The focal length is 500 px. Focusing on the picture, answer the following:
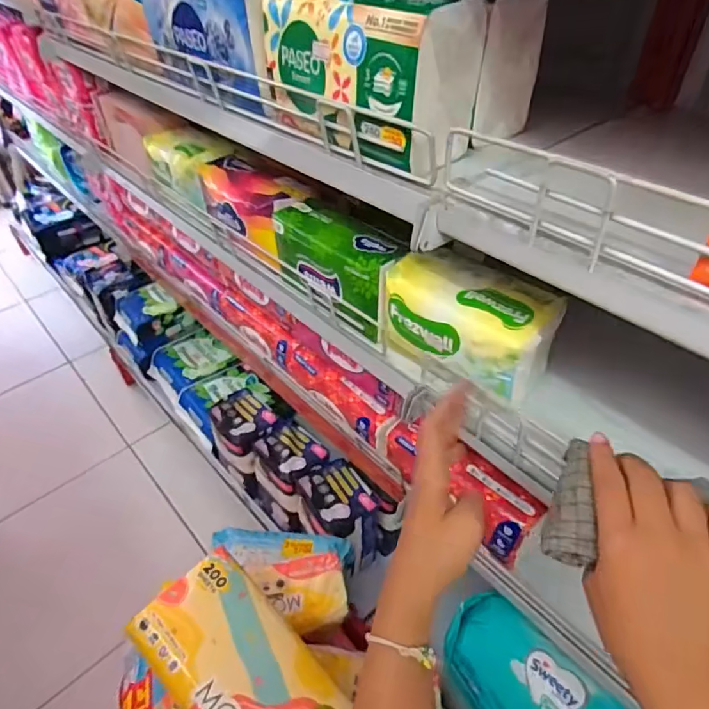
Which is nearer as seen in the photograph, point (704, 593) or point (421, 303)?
point (704, 593)

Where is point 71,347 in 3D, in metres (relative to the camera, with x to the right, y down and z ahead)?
(-0.832, -0.020, 1.459)

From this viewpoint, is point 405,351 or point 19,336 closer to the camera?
point 405,351

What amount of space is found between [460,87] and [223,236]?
16.69 inches

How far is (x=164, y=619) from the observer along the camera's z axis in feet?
1.357

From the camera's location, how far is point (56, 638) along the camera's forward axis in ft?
2.900

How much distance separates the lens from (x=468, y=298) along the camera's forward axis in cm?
44.1

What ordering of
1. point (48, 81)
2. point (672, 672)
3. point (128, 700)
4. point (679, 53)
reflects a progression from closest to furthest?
point (672, 672)
point (679, 53)
point (128, 700)
point (48, 81)

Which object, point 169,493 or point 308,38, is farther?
point 169,493

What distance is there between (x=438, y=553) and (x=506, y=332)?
0.184 m

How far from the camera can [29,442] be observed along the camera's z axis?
138.8cm

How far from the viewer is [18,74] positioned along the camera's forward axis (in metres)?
1.185

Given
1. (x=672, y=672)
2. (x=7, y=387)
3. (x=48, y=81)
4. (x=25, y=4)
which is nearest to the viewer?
(x=672, y=672)

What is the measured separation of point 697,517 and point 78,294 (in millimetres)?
1324

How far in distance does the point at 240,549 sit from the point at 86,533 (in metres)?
0.574

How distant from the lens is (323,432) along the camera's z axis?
0.803 meters

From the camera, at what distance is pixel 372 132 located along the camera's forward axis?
380 mm

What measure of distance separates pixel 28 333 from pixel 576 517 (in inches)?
62.75

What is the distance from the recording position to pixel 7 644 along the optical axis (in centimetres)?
86.5

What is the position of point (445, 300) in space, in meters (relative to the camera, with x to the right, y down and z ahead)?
(0.082, -0.048, 0.443)

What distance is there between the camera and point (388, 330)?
0.510 metres

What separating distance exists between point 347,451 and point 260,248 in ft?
1.128

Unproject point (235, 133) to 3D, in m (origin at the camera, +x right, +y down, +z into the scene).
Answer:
(-0.132, -0.245, 0.548)
